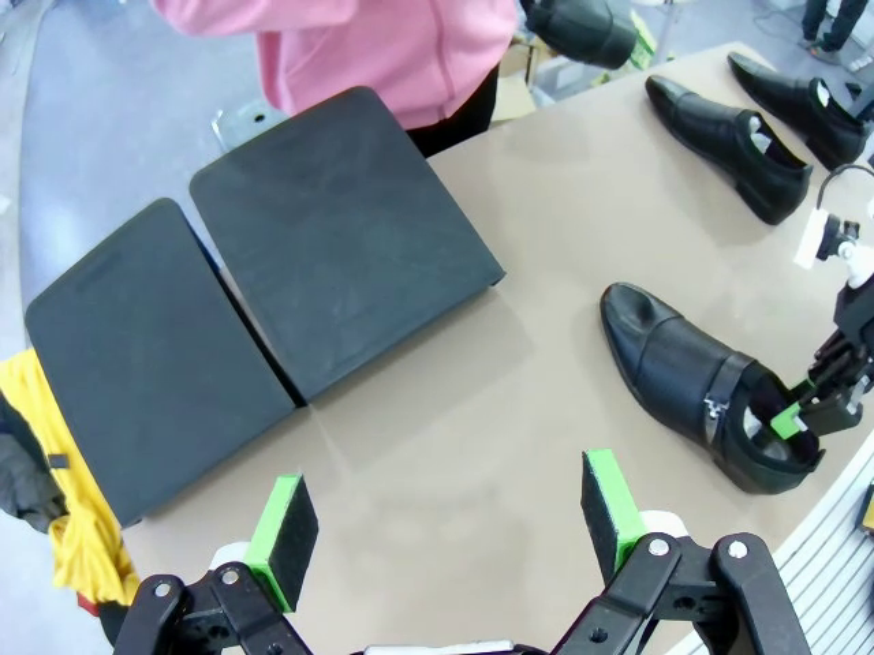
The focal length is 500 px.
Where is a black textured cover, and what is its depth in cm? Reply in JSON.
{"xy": [347, 246], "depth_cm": 44.3}
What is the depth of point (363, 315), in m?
0.43
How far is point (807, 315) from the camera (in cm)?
49.0
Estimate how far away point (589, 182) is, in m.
0.56
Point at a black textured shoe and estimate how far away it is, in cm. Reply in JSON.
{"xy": [732, 137], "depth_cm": 49.8}
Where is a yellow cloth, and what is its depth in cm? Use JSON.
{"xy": [92, 560], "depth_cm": 72.7}
